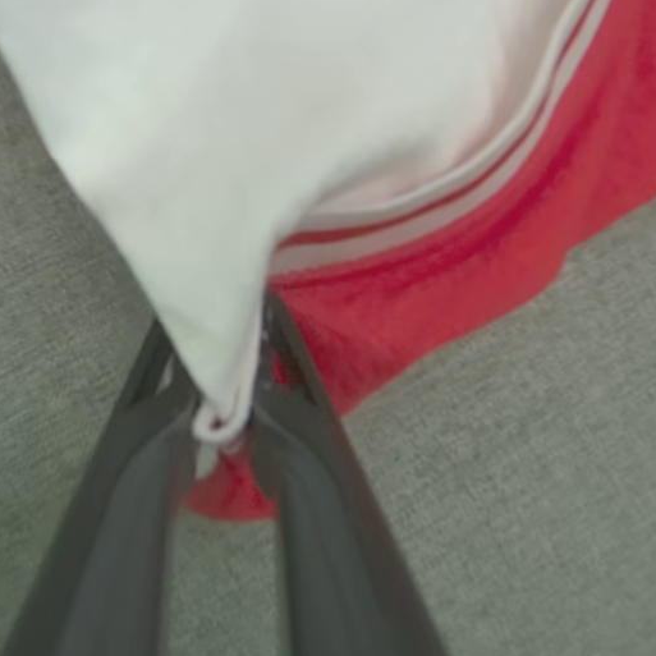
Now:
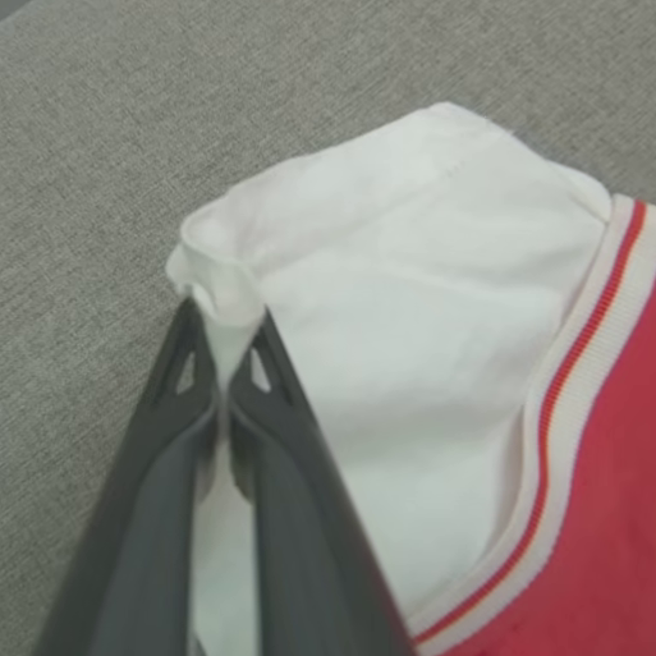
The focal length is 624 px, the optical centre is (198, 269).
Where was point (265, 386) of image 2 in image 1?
moved
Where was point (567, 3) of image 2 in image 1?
out of view
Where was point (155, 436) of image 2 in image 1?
on the gripper
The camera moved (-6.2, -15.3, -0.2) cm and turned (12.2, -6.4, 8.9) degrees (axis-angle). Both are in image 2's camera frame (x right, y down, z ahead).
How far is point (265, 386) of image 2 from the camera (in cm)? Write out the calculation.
In image 1: it moved, so can't triangulate
Estimated depth ≈ 8.6 cm
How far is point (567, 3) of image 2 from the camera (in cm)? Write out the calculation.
In image 1: out of view, so can't triangulate
Estimated depth ≈ 19.5 cm
